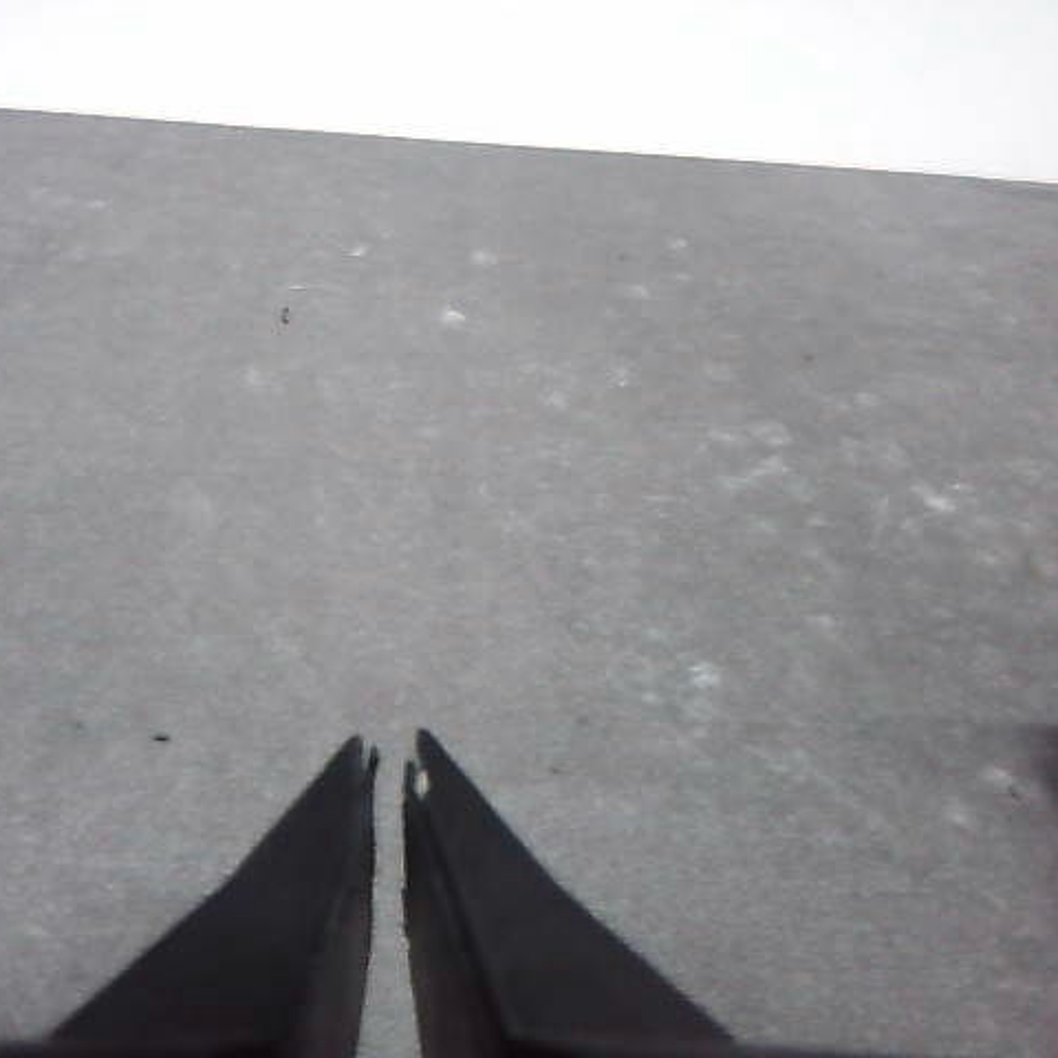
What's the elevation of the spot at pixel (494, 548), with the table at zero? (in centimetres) 0.0 cm
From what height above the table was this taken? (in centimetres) 20.2 cm
